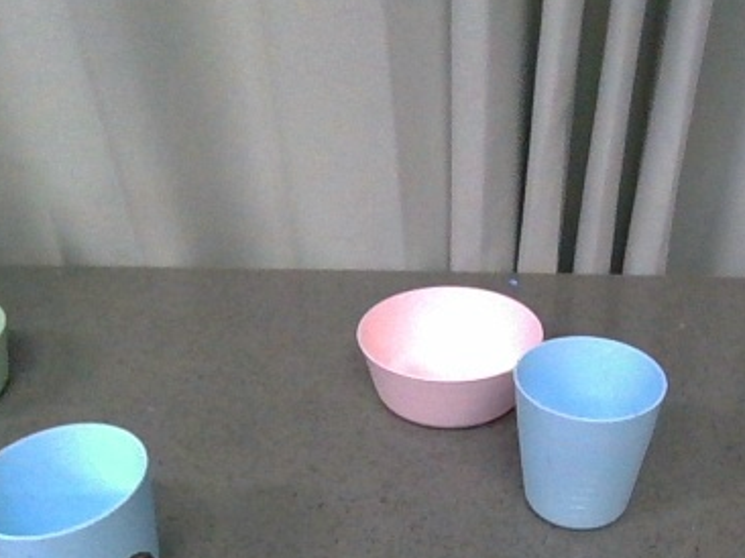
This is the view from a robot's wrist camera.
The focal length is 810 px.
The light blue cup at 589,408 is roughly sixty-four millimetres across.
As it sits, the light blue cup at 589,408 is seventy-nine millimetres tall.
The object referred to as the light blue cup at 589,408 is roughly one hundred two millimetres long.
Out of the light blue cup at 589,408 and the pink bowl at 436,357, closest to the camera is the light blue cup.
